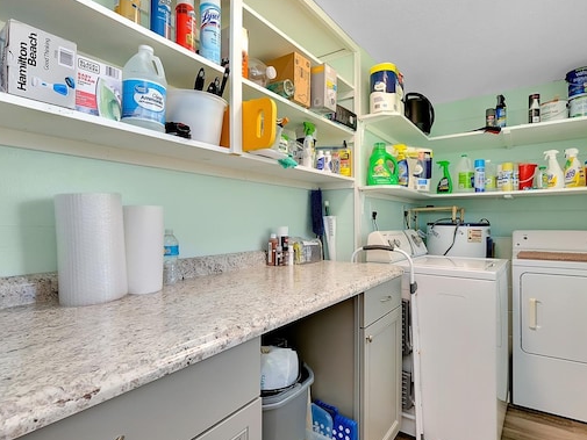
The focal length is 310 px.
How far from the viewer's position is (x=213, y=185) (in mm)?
1475

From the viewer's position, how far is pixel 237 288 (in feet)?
3.72

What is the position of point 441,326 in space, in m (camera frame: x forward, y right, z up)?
(1.66, 0.81, -0.59)

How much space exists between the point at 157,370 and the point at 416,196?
2.54 meters

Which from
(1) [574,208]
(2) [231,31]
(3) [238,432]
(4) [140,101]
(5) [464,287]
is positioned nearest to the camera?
(3) [238,432]

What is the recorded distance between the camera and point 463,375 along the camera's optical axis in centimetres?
159

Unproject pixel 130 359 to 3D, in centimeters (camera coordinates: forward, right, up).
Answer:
(56, -29, -25)

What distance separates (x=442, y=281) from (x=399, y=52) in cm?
159

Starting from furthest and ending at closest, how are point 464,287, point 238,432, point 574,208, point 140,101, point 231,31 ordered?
point 574,208 → point 464,287 → point 231,31 → point 140,101 → point 238,432

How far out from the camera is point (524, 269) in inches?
80.4

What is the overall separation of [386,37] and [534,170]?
1512 millimetres

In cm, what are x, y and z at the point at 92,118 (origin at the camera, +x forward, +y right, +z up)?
(83, -52, 26)

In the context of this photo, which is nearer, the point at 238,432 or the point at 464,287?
the point at 238,432

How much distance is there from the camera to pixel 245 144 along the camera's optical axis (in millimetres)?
1205

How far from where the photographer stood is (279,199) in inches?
72.2

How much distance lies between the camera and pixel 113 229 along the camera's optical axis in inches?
37.3

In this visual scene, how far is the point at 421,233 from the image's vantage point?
2782mm

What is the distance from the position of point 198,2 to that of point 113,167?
0.75 metres

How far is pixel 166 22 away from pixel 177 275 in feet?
2.98

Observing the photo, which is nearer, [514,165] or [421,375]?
[421,375]

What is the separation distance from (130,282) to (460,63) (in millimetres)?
2536

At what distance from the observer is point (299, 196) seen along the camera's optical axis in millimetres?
1994

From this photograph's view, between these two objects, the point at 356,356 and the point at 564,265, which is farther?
the point at 564,265
